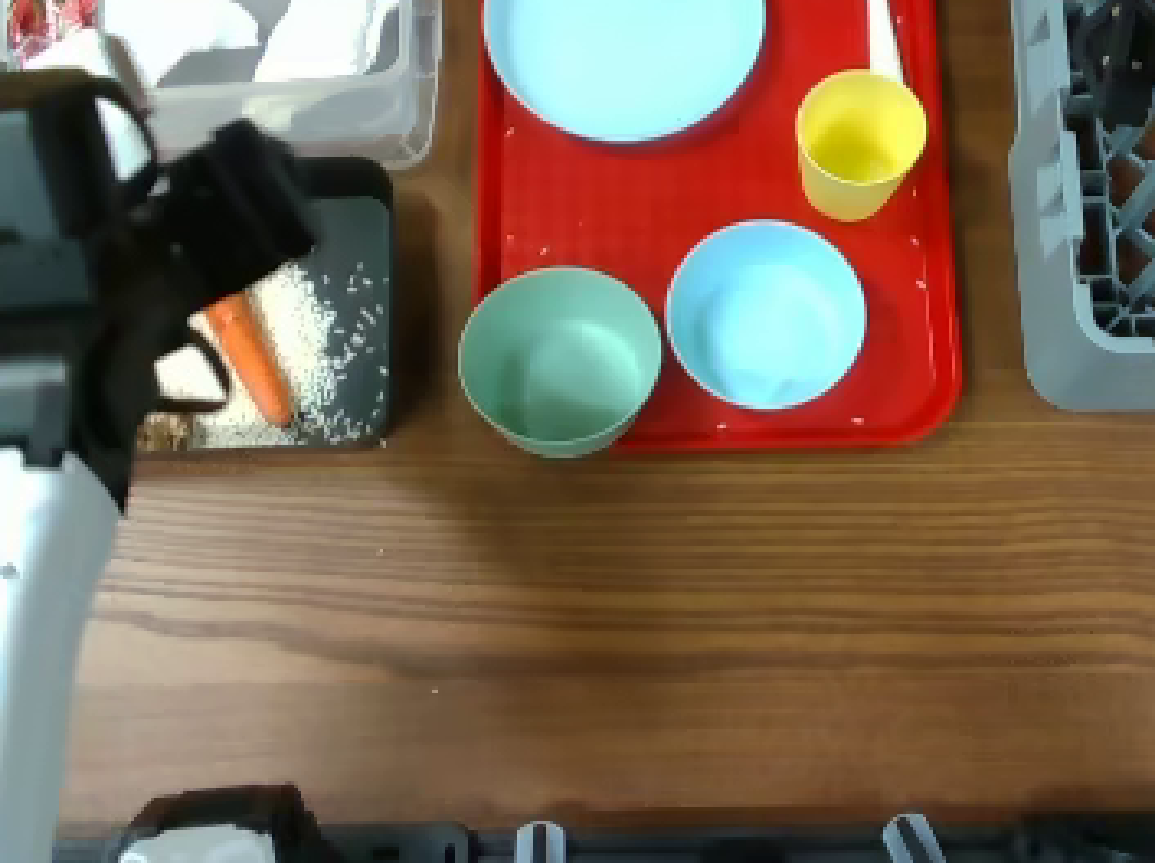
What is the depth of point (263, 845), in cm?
66.7
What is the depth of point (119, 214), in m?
0.579
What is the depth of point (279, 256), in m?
0.672
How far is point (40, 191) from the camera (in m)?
0.535
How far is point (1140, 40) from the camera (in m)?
0.619
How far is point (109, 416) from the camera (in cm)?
51.8
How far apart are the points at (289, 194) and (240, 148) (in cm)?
3.1
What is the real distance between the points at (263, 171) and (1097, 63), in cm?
37.9
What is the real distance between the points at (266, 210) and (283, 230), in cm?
1.1
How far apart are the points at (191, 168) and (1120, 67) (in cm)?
40.2
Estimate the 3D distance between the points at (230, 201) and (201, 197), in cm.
1.3
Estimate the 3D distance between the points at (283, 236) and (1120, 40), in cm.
38.1
